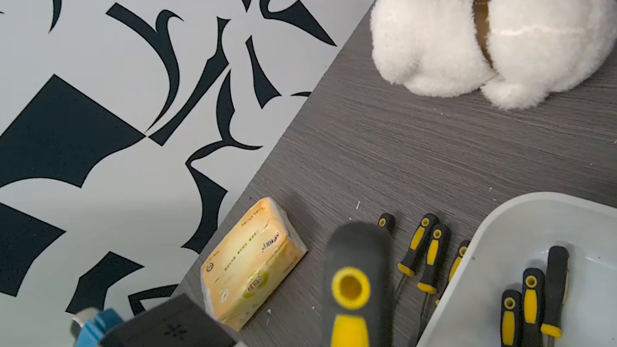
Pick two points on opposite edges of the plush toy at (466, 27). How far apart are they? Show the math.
Physical span ≈ 22.1 cm
Edge pixels: (373, 43), (616, 3)
Span in pixels = √((616 - 373)² + (43 - 3)²) = 246 px
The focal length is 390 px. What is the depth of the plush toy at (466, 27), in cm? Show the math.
Depth = focal length · physical span / span in pixels = 390 · 22.1 / 246 = 35.0 cm
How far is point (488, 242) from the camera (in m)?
0.29
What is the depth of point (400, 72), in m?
0.44
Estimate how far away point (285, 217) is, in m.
0.51
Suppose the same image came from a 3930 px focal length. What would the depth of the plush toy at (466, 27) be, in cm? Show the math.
Depth = focal length · physical span / span in pixels = 3930 · 22.1 / 246 = 353.1 cm
